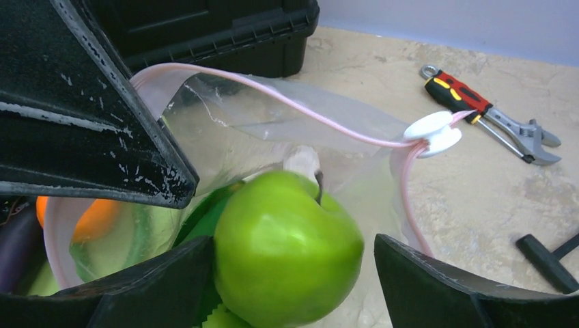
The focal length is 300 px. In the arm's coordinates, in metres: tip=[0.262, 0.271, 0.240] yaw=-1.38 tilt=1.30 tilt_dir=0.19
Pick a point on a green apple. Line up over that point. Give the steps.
Green apple: at (290, 239)
Where the gripper would land: (289, 240)
Error right in the picture ≈ -0.001 m
Error up in the picture ≈ -0.008 m
Picture right, in the arm's axes = (cos(yaw), sin(yaw)) = (cos(-1.38), sin(-1.38)) = (0.190, -0.982)
Picture up, in the arm's axes = (-sin(yaw), cos(yaw)) = (0.982, 0.190)
Move = error right × picture right + error up × picture up = -0.001 × (0.190, -0.982) + (-0.008) × (0.982, 0.190) = (-0.008, -0.001) m
Goal = tip + move = (0.262, 0.271) + (-0.008, -0.001) = (0.254, 0.270) m
Distance to move = √((-0.008)² + (-0.001)²) = 0.008 m
Already lined up (within 0.02 m)? 0.008 < 0.02, so yes
